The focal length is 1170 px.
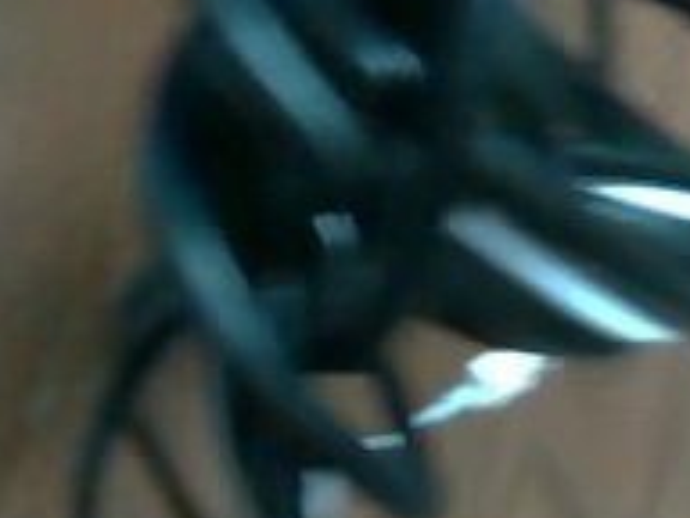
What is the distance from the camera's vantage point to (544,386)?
0.519 m

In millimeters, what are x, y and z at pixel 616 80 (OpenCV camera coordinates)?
(142, -92, 657)

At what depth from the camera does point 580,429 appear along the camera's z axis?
0.503 meters

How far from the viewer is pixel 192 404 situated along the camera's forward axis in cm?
52.2

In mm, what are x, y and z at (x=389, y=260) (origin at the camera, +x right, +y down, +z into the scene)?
(4, 0, 109)

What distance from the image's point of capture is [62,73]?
2.271ft

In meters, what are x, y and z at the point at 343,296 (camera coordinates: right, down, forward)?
(0.000, 0.004, 0.109)

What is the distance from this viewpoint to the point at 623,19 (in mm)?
693

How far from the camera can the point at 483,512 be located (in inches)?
18.76

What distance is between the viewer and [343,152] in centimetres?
10.2

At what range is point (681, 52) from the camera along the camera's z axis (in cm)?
67.0

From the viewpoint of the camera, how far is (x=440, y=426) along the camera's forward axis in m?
0.505
